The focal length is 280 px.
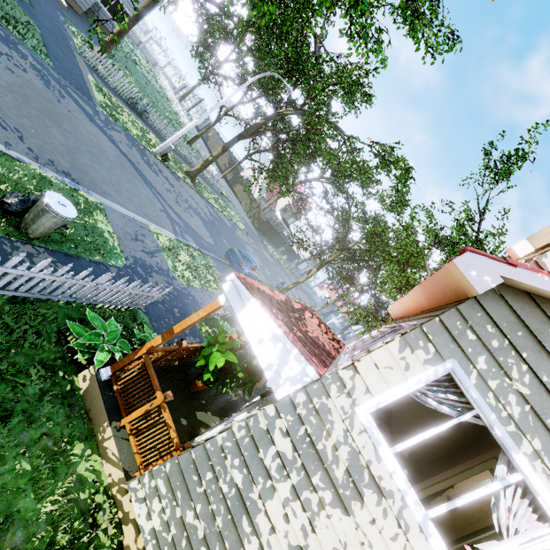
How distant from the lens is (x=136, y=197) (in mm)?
11799

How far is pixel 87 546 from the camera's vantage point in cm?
387

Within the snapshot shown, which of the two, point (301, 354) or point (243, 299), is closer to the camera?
point (301, 354)

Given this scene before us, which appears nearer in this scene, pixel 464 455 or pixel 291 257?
pixel 464 455

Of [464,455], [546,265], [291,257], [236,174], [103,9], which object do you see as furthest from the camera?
[291,257]

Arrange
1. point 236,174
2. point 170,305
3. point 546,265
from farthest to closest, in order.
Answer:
point 236,174 > point 170,305 > point 546,265

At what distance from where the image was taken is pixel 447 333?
3.61 metres

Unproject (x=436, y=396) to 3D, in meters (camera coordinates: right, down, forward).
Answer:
(2.05, 1.55, 3.62)

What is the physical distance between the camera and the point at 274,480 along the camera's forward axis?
3843 millimetres

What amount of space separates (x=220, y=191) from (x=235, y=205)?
19.8 ft

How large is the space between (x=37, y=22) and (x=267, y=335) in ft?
57.8

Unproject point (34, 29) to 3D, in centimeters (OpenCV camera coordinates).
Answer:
(-998, -1016, 1168)

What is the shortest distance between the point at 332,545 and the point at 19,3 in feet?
66.8

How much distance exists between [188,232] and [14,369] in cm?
1146

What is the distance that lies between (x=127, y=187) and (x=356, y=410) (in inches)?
469

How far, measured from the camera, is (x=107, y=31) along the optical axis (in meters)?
22.1

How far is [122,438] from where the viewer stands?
4768mm

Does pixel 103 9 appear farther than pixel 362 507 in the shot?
Yes

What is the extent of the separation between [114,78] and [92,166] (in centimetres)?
1028

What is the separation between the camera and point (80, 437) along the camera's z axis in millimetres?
4563

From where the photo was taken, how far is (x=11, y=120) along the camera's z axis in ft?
25.0

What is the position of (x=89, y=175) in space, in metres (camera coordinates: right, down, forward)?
(-6.25, -3.35, 9.52)

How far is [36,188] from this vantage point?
6953 mm
